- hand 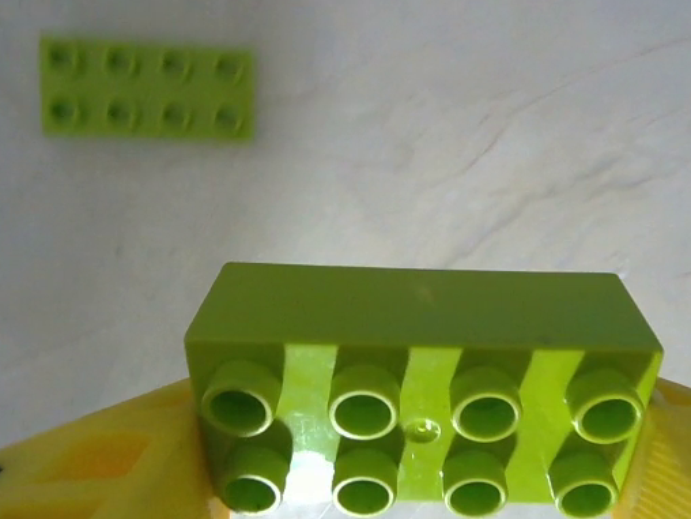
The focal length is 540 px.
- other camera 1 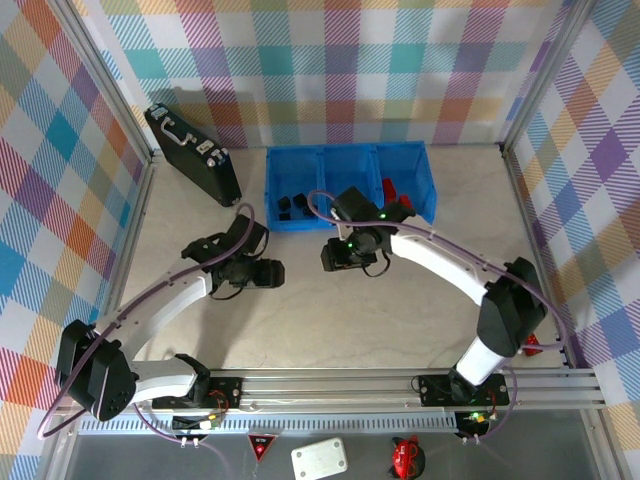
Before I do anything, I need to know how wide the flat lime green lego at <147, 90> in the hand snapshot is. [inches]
~1.2 inches

